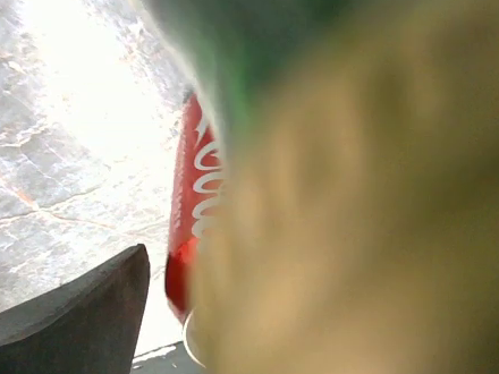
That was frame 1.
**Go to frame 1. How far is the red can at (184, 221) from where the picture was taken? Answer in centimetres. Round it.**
~13 cm

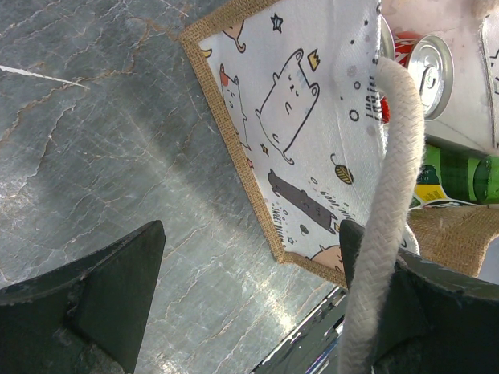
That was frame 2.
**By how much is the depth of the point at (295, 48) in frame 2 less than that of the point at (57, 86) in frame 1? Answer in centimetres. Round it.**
5 cm

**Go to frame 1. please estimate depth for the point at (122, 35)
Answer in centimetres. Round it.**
~18 cm

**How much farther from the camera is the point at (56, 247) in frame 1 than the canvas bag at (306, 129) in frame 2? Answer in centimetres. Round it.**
9 cm

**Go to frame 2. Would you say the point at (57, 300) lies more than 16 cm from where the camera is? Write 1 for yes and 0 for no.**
0

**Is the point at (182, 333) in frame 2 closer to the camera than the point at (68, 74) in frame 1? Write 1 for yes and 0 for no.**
0

